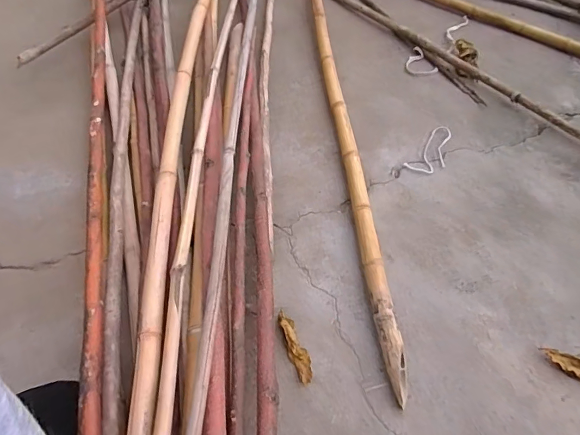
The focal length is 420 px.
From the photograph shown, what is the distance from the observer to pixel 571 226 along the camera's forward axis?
67.7 cm

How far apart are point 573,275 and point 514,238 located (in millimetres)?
92

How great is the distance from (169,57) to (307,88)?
0.29 metres

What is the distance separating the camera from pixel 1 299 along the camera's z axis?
603 millimetres

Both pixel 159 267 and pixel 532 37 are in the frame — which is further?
pixel 532 37

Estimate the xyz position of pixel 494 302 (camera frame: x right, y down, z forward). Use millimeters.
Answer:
(293, 122, 607)

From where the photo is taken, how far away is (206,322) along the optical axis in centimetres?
46.1

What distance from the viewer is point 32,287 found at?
61.4cm

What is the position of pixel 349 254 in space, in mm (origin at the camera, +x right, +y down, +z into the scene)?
(91, 57, 647)

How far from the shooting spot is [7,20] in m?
0.91

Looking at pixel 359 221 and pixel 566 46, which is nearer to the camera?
pixel 359 221

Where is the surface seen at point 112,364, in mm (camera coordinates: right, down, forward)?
(-204, 169, 484)

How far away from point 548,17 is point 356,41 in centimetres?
49.8

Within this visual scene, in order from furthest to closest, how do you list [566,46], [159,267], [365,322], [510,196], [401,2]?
[401,2] → [566,46] → [510,196] → [365,322] → [159,267]

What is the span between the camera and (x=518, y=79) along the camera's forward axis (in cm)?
89.5

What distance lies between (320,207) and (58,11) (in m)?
0.75

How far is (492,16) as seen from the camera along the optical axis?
1019 mm

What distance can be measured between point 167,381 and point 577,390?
502 millimetres

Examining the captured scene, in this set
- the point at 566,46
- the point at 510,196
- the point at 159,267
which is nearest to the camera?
the point at 159,267

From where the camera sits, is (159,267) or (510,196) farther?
(510,196)

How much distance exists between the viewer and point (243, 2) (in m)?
0.95

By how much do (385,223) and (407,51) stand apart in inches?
18.44

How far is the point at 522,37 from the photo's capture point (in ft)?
3.24
